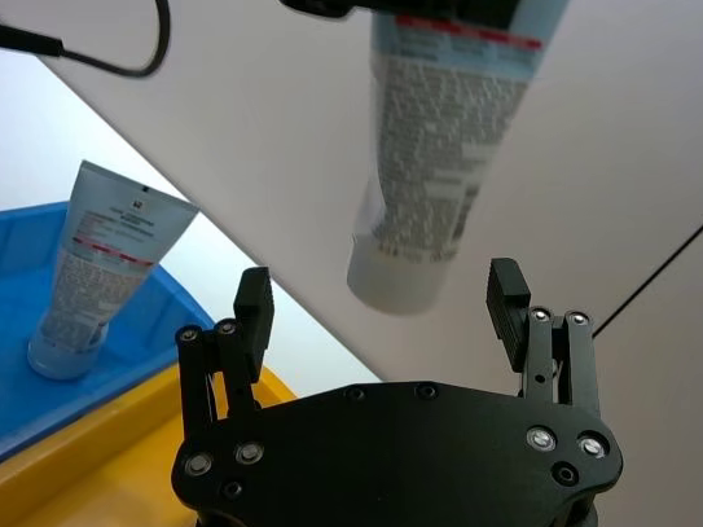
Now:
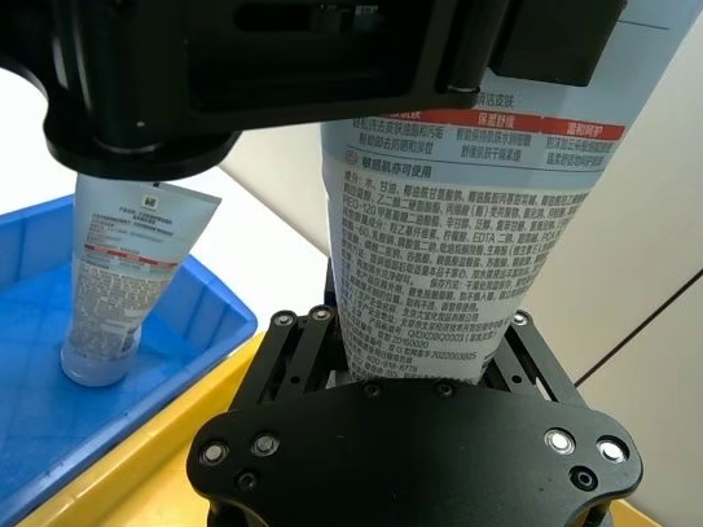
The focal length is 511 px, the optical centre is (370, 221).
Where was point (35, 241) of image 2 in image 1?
[16, 242]
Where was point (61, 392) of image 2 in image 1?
[23, 382]
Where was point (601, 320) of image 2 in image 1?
hidden
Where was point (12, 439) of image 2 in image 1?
out of view
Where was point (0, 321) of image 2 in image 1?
out of view
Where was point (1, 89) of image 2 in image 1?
out of view
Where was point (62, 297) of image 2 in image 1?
[34, 296]
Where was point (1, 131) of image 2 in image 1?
out of view
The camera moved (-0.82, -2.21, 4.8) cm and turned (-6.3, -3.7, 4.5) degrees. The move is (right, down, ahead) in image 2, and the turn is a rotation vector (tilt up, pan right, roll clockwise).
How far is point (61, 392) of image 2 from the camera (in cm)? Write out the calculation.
In image 1: (23, 382)
Lens distortion: small
Without the rotation = (23, 382) rotated by (6.3, 3.7, -4.5) degrees = (89, 341)
Parallax in y = 341 − 392 = -51 px
Pixels from centre = 341 − 221 = 120 px
Depth = (focal length × move down − pixels from centre × move ahead) ÷ parallax = (511 × (-2.21) − 120 × 4.8) ÷ (-51) = (-1129.31 − 576) ÷ (-51) = -1705.31 ÷ (-51) = 33.4 cm
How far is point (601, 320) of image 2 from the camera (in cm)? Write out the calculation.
In image 1: hidden, so can't triangulate
Depth ≈ 45.5 cm
